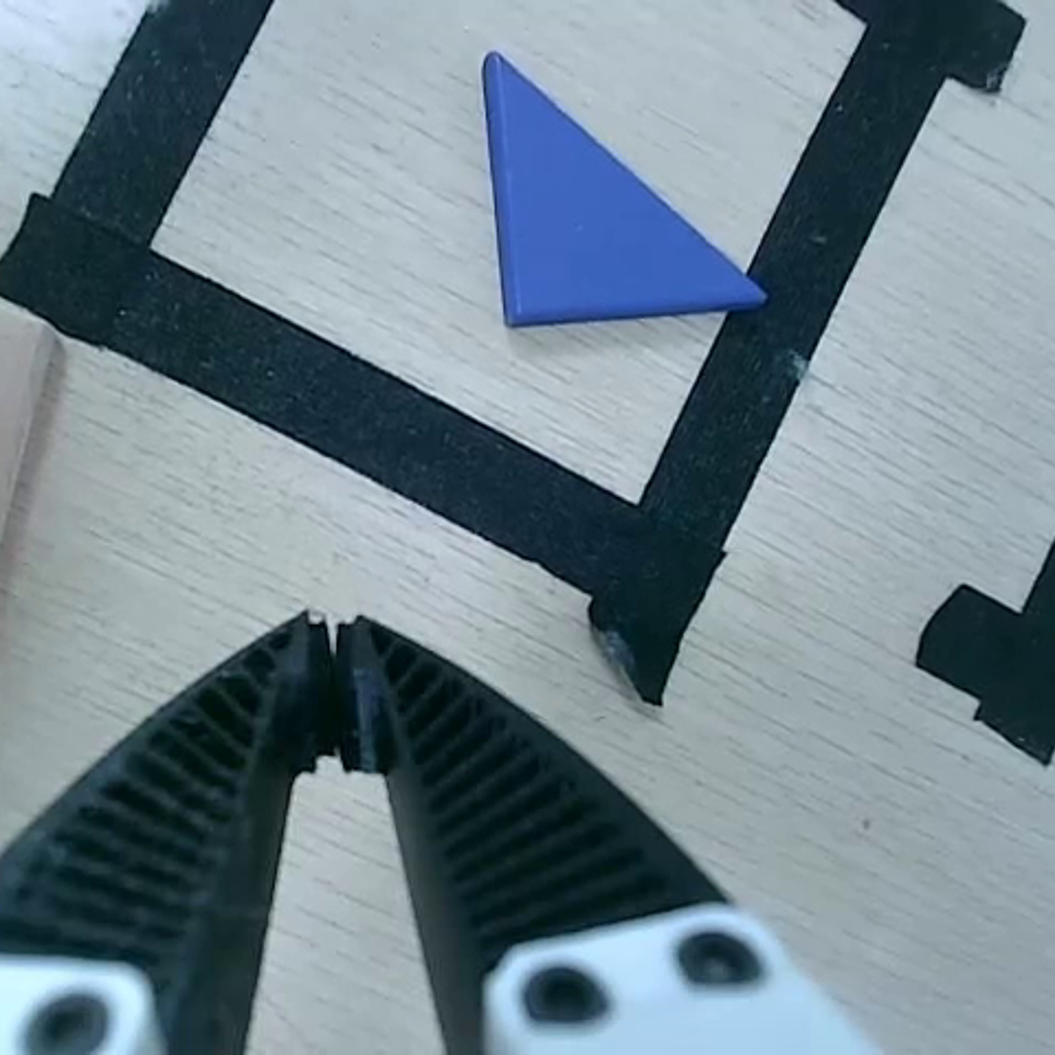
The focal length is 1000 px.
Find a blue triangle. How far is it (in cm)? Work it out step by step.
Pixel: (592, 218)
Edges: (504, 313), (630, 172)
Size in the image = sqrt((630 - 504)^2 + (313 - 172)^2) = 189 px
Real size: about 3.3 cm
Distance from the camera = focal length * real size / size in the image = 1000 * 3.3 / 189 = 17.5 cm
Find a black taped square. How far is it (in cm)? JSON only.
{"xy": [361, 418], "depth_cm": 18.0}
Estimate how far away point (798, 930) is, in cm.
18.8
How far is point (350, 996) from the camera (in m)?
0.18
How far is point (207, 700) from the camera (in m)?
0.11
